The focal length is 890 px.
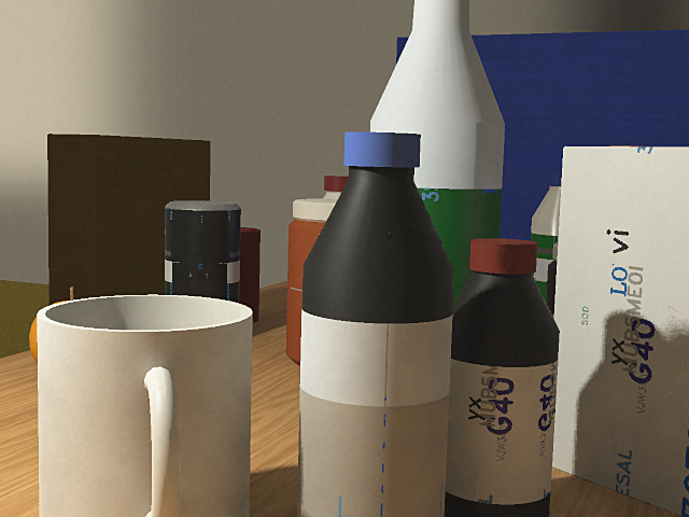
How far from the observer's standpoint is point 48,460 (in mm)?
351

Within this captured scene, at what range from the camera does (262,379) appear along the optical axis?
65.8cm

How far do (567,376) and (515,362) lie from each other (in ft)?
0.33

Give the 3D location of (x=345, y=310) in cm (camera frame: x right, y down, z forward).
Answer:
(0.0, 2.0, 33.2)

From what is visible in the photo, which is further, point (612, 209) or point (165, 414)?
point (612, 209)

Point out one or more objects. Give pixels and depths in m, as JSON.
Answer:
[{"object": "bottle", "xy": [501, 387], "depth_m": 0.387}, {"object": "box", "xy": [670, 320], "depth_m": 0.423}, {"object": "can", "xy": [202, 249], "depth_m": 0.754}]

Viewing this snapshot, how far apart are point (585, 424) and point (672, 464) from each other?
0.05 metres

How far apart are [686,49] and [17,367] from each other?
112.8cm

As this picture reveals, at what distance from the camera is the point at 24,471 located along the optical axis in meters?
0.46

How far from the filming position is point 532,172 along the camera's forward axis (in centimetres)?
148.8

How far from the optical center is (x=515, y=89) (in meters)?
1.49

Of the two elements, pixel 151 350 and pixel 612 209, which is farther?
pixel 612 209

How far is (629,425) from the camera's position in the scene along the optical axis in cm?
44.4

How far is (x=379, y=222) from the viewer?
33.5 centimetres

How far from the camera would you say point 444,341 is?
1.132 ft

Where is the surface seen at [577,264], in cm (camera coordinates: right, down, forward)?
(12.2, 0.3, 46.6)

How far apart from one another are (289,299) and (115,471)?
0.37 metres
